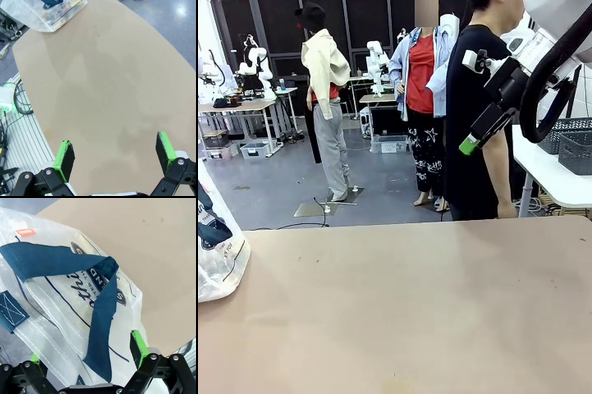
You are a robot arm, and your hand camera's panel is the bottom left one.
Operator: How far away from the viewer does the surface at column 87, row 212 sit? No need to be exact. Write numbers in words.
Robot: Thirty-five centimetres
Operator: If I'm looking through this camera, how far away is the surface at column 142, row 283? No need to be exact. Write numbers in words.
Robot: Thirty-nine centimetres
Operator: Compare the surface at column 62, row 203 with the surface at column 194, row 354: which one is closer to the camera?
Robot: The surface at column 62, row 203
